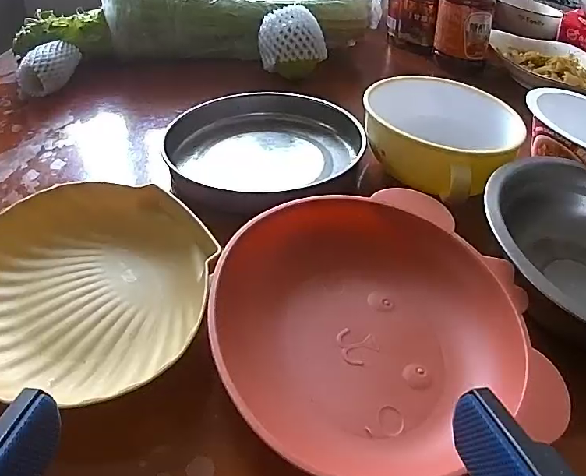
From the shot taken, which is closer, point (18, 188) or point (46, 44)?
point (18, 188)

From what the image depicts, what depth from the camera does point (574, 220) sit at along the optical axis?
0.270 metres

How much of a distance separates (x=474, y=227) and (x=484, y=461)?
213mm

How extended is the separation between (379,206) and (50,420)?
0.636ft

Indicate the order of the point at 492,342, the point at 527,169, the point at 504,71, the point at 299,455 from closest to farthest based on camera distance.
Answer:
the point at 299,455 → the point at 492,342 → the point at 527,169 → the point at 504,71

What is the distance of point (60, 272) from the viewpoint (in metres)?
0.237

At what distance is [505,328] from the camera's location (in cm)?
19.7

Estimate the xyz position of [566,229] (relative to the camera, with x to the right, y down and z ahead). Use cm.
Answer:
(17.5, -0.7, 27.0)

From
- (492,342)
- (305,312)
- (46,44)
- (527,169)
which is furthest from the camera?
(46,44)

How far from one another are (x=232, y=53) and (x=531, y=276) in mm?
388

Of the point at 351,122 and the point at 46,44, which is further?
the point at 46,44

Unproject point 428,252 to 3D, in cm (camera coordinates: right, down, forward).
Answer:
(7.0, 0.7, 23.8)

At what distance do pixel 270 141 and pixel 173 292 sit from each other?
162 mm

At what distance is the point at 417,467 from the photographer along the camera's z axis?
0.152m

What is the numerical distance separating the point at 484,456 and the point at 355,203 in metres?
0.171

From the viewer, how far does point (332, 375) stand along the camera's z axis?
0.653ft

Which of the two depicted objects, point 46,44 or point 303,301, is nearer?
point 303,301

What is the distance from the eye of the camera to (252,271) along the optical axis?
0.224 m

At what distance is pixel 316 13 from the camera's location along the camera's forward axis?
0.443 metres

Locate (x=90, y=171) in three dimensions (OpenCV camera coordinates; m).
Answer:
(-0.145, -0.049, 0.321)

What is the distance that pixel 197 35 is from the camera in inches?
17.75

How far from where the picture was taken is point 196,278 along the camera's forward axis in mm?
225

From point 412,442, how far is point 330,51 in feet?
1.465
